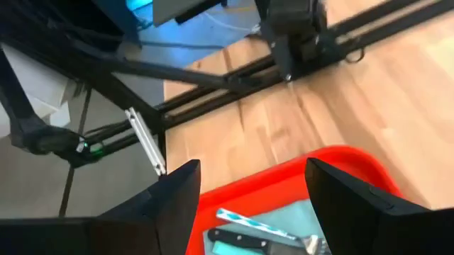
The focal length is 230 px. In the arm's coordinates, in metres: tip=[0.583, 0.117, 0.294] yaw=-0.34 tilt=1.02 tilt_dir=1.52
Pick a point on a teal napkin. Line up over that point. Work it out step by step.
Teal napkin: at (294, 218)
Spot straight below the gripper: (326, 244)
Error right in the picture ≈ -0.037 m
Error up in the picture ≈ 0.037 m
Picture right, in the arm's axes = (cos(yaw), sin(yaw)) = (cos(-0.34), sin(-0.34)) = (0.943, -0.333)
Picture up, in the arm's axes = (-sin(yaw), cos(yaw)) = (0.333, 0.943)
Move = error right × picture right + error up × picture up = -0.037 × (0.943, -0.333) + 0.037 × (0.333, 0.943) = (-0.023, 0.047) m
Goal = tip + move = (0.583, 0.117) + (-0.023, 0.047) = (0.560, 0.164) m
Length of the move = √((-0.023)² + 0.047²) = 0.052 m
Lined up to begin with (within 0.02 m)? 0.052 ≥ 0.02, so no
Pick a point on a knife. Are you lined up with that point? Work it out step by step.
Knife: at (243, 241)
Spot straight below the gripper: (326, 244)
Error right in the picture ≈ -0.118 m
Error up in the picture ≈ 0.009 m
Picture right, in the arm's axes = (cos(yaw), sin(yaw)) = (cos(-0.34), sin(-0.34)) = (0.943, -0.333)
Picture up, in the arm's axes = (-sin(yaw), cos(yaw)) = (0.333, 0.943)
Move = error right × picture right + error up × picture up = -0.118 × (0.943, -0.333) + 0.009 × (0.333, 0.943) = (-0.108, 0.048) m
Goal = tip + move = (0.583, 0.117) + (-0.108, 0.048) = (0.475, 0.165) m
Length of the move = √((-0.108)² + 0.048²) = 0.118 m
Lined up (within 0.02 m)? 0.118 ≥ 0.02, so no
